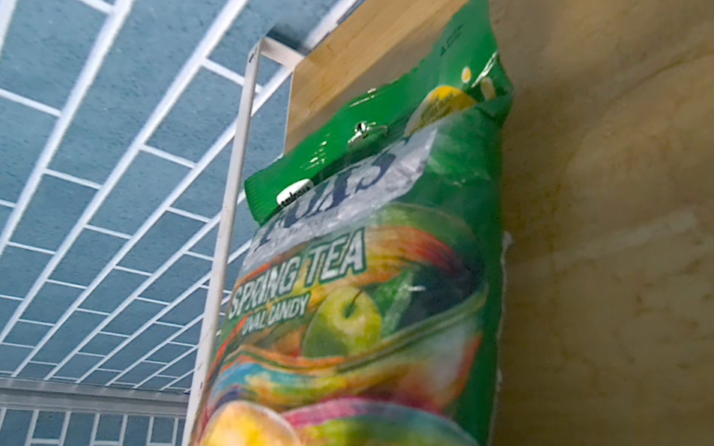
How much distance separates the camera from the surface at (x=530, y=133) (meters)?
Approximately 0.135 meters.
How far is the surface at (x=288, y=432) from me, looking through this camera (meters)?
I'd estimate 0.118 meters.
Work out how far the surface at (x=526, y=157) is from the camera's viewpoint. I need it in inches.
Its depth is about 5.3 inches.
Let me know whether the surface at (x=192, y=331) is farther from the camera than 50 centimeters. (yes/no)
yes
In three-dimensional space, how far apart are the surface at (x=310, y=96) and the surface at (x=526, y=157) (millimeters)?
That's roughly 145 millimeters.
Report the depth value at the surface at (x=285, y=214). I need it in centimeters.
Roughly 17.9 centimeters.
